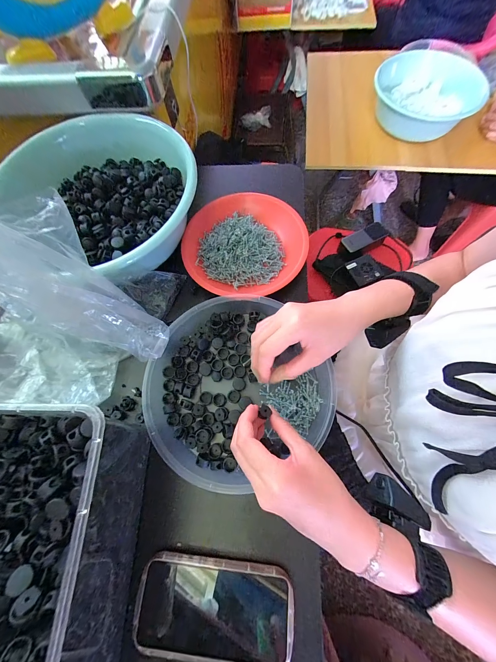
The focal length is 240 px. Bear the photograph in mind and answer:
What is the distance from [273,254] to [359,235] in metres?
0.442

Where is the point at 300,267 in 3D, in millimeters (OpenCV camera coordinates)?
(79, -94, 357)

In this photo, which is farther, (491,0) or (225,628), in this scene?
(491,0)

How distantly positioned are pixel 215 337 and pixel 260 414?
0.134m

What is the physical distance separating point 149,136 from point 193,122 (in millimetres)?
265

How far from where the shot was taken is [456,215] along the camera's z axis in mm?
1210

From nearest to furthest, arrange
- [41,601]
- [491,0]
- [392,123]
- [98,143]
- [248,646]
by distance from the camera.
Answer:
[41,601]
[248,646]
[98,143]
[392,123]
[491,0]

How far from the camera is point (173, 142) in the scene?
0.365 metres

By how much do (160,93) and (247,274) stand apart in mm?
342

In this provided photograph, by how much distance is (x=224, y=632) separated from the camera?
247 mm

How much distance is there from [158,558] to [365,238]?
2.552 feet

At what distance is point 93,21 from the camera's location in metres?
0.430

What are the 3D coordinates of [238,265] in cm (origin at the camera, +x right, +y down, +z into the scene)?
(-1.4, -10.3, 37.3)

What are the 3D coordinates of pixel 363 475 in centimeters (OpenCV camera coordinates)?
(18.3, 22.8, 38.0)

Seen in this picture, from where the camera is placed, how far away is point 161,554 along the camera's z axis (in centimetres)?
26.5

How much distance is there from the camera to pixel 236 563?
0.261 meters

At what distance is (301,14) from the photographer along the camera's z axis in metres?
1.182

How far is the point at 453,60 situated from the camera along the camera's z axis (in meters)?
0.797

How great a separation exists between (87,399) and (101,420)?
0.160 metres

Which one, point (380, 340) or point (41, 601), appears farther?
point (380, 340)

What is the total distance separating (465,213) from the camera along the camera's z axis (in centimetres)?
120.5

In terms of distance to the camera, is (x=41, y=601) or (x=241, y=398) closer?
(x=41, y=601)

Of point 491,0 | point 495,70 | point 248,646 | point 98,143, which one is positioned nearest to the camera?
point 248,646
